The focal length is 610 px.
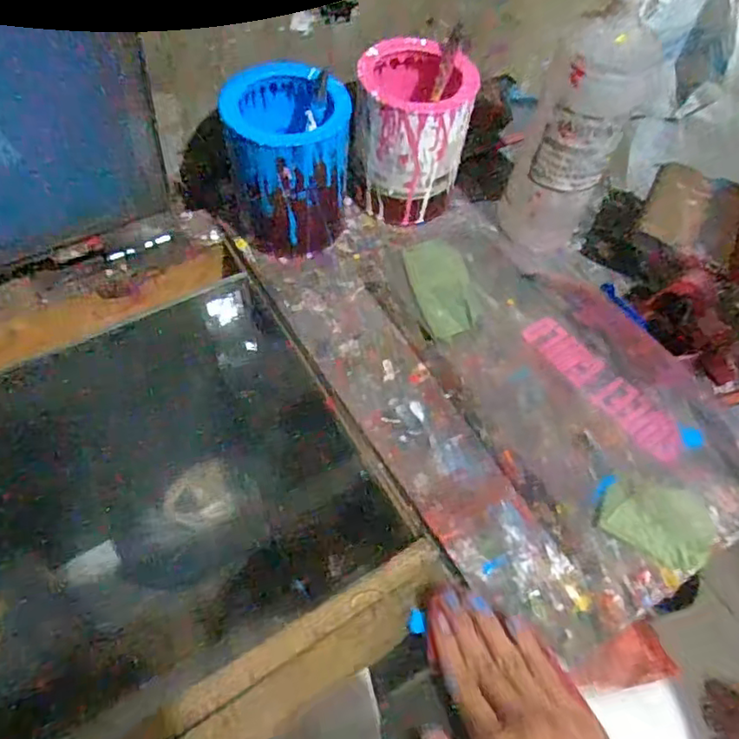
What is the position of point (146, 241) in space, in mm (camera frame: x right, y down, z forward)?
(-217, -124, 588)

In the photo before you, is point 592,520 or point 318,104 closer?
point 592,520

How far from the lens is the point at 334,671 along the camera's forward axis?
41.8 centimetres

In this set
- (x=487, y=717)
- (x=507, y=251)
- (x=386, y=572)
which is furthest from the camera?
(x=507, y=251)

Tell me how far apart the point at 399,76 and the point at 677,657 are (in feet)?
3.365

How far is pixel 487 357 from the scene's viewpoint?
549 mm

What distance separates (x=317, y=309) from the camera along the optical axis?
0.570 meters

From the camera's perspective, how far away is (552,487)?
1.608 ft

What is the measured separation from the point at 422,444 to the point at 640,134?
57.5 cm

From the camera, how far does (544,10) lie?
744mm

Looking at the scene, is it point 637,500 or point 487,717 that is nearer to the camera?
point 487,717

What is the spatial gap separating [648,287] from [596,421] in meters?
0.169

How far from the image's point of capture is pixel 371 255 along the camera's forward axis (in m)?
0.611

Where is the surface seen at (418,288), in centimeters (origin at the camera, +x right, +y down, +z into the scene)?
(4.8, -7.9, 59.1)

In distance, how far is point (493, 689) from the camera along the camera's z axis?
0.390 meters

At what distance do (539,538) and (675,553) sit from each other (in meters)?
0.104

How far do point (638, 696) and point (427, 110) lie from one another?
1001 mm

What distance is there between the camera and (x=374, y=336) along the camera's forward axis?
0.559 meters

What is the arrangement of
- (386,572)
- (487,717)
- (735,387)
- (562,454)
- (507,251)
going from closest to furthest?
(487,717) → (386,572) → (562,454) → (735,387) → (507,251)

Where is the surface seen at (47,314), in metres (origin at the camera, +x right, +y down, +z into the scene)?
(-0.307, -0.052, 0.576)

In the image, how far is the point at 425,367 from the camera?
546 millimetres

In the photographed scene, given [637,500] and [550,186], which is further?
[550,186]
